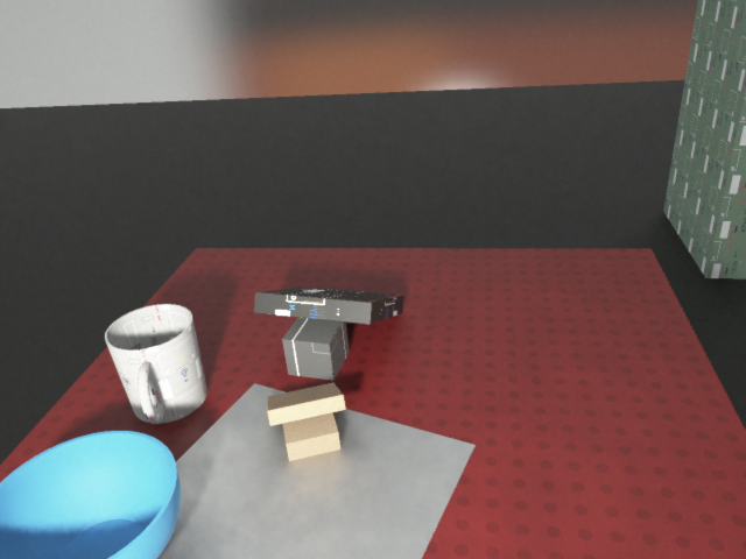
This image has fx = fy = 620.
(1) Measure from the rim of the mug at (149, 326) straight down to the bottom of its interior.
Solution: 9 centimetres
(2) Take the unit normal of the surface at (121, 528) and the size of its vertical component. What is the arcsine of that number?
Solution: 90 degrees
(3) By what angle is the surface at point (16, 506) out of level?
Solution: 76 degrees
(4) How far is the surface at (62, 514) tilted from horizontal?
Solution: 45 degrees
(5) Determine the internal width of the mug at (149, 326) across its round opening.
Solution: 8 centimetres
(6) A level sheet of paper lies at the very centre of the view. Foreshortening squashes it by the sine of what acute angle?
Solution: 29 degrees
